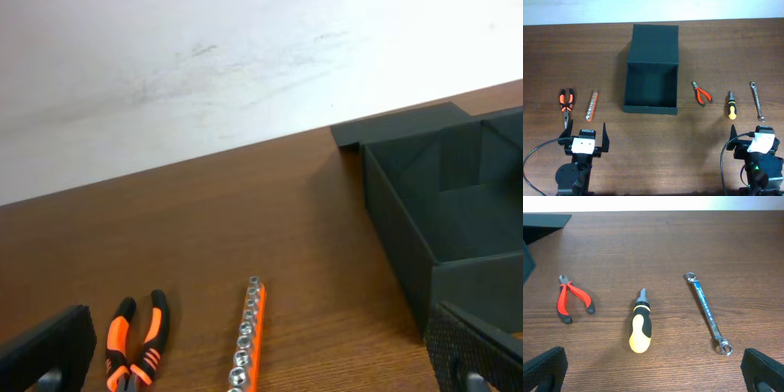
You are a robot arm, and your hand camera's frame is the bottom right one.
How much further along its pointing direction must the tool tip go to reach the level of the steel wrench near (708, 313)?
0.172m
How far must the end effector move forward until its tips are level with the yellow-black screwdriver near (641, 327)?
0.120m
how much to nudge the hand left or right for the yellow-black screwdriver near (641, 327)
Left: 0.016m
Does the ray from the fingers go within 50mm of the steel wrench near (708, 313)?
No
